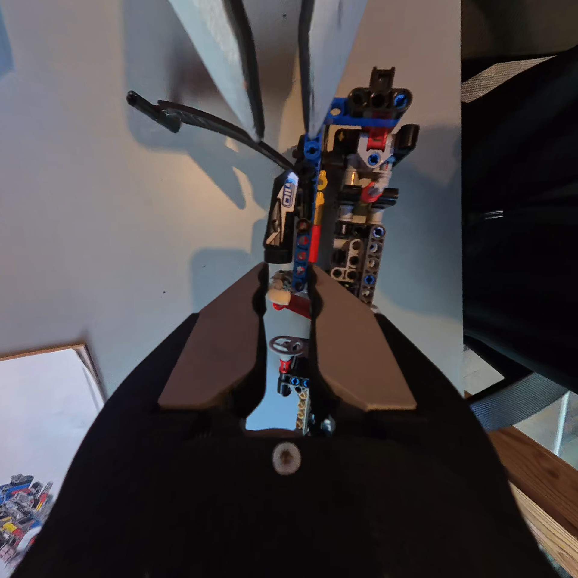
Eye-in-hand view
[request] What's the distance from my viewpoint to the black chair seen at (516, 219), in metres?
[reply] about 0.229 metres
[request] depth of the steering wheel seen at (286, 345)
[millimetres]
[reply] about 155 millimetres
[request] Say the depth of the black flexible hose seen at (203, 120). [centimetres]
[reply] about 15.3 centimetres
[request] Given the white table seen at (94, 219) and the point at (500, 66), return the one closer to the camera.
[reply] the white table seen at (94, 219)
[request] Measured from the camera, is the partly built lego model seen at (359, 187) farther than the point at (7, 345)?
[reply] no
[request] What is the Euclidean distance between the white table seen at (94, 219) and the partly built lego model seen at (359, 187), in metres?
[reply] about 0.177 metres
